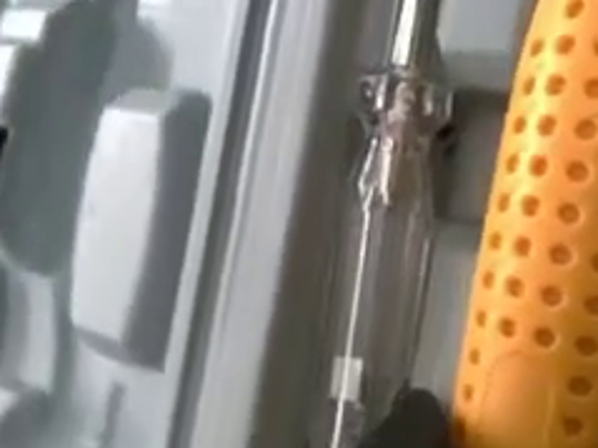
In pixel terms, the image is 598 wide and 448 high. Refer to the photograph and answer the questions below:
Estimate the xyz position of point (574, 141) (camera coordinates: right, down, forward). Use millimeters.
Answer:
(27, -8, 77)

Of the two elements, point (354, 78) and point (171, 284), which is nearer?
point (354, 78)

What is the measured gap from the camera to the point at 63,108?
140 millimetres

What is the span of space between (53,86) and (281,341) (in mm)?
62

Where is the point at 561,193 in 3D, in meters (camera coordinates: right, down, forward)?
(0.026, -0.003, 0.078)

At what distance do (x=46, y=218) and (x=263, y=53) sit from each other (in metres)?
0.055

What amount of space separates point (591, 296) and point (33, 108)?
0.330ft

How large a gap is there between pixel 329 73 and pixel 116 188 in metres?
0.043

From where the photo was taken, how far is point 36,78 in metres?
0.142

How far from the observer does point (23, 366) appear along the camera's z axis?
14.6cm

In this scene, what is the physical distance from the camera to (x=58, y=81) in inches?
5.54

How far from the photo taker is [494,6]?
0.287ft

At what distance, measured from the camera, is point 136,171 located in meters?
0.124

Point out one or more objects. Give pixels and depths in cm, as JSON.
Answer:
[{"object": "yellow screwdriver", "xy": [576, 211], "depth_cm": 7.8}]

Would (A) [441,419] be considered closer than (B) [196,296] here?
Yes

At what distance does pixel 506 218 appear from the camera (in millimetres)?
82

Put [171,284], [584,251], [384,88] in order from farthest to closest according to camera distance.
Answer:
[171,284] > [384,88] > [584,251]

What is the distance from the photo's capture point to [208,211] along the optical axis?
0.366ft
